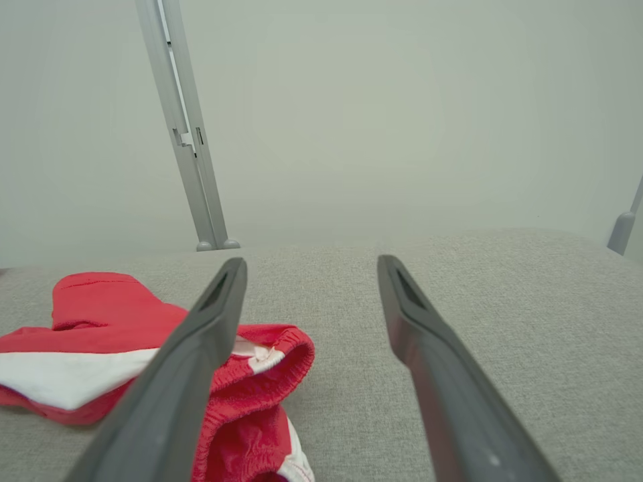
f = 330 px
ok so the surface at [527, 359] and the surface at [610, 207], which one is further away from the camera in this shot
surface at [610, 207]
Can you tell how far the surface at [501, 50] is from the camera in centimetres? Number only.
62.6
depth of the surface at [194, 387]
[centimetres] Number only.
6.9
i need the depth for the surface at [341, 401]
[centimetres] Number only.
23.5
How much distance separates the camera from the surface at [552, 187] in centimetres? Number only.
75.0
